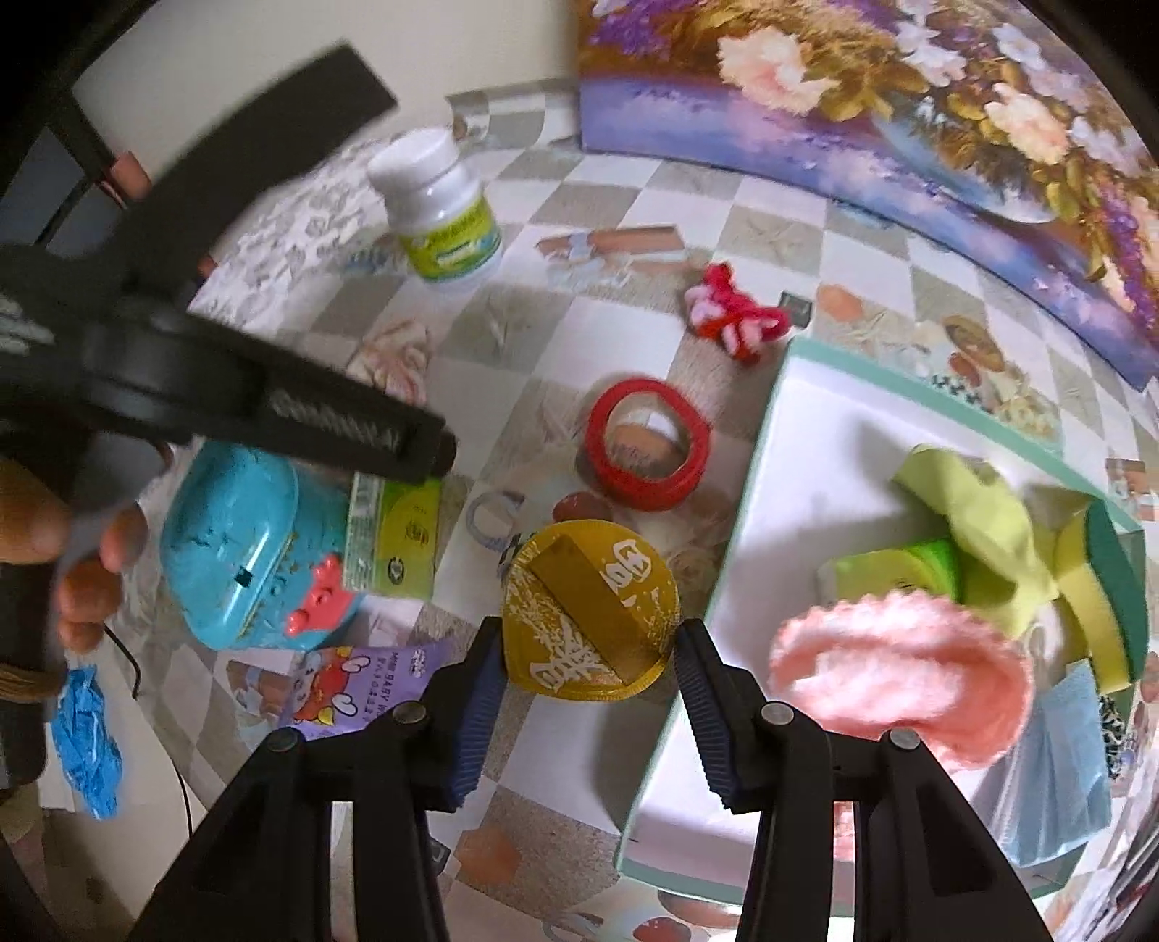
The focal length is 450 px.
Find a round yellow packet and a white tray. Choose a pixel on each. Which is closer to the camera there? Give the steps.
Round yellow packet: at (549, 656), depth ≈ 11.1 cm
White tray: at (842, 420), depth ≈ 18.6 cm
Compare the depths: 11.1 < 18.6
Closer to the camera: round yellow packet
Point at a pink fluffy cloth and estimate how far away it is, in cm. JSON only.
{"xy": [871, 665], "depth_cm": 11.8}
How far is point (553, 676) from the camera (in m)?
0.11
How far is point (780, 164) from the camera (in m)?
0.24
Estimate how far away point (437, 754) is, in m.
0.07
